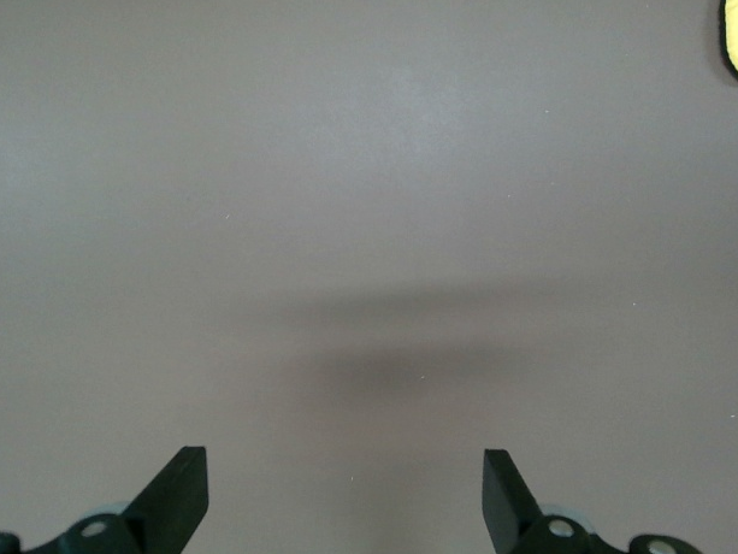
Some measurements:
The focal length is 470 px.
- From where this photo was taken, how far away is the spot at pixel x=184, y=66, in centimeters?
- 52 cm.
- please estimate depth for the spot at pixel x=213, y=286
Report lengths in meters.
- 0.56 m.
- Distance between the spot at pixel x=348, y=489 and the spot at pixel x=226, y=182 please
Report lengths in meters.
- 0.40 m.
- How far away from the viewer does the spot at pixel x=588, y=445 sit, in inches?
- 22 in.
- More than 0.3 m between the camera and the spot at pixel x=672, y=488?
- Yes.
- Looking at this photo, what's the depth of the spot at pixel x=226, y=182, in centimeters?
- 54 cm.
